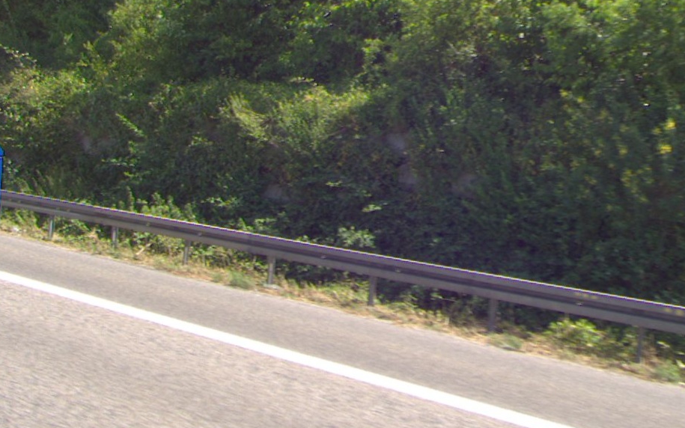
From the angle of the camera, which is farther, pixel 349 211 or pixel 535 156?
pixel 349 211

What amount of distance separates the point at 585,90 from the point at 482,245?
3.30 metres

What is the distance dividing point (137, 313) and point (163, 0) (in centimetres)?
1381

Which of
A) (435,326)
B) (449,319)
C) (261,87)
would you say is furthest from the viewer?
(261,87)

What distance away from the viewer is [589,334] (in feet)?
30.6

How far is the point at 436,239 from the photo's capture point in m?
13.3

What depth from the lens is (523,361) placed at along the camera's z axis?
8.18 metres

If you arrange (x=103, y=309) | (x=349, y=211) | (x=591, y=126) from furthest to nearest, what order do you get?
1. (x=349, y=211)
2. (x=591, y=126)
3. (x=103, y=309)

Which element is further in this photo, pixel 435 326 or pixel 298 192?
pixel 298 192

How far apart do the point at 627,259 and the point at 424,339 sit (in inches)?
169

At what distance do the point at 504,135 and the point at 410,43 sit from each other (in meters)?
3.14

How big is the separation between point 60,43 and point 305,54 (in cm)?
1059

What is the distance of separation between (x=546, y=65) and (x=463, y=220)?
10.1ft

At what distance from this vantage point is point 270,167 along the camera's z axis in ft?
52.9

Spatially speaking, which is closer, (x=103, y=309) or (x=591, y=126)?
(x=103, y=309)

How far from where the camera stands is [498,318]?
33.4ft

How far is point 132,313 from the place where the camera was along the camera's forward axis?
871cm

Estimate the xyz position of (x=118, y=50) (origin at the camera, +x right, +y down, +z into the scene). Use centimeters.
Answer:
(-627, -446, 2144)

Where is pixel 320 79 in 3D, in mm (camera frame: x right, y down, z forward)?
(-550, -3338, 19100)

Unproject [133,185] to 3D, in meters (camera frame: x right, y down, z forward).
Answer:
(-4.80, -0.63, 17.56)

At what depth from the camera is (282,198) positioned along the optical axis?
621 inches

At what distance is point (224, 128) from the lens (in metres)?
16.9

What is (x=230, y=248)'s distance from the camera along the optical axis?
12349 mm
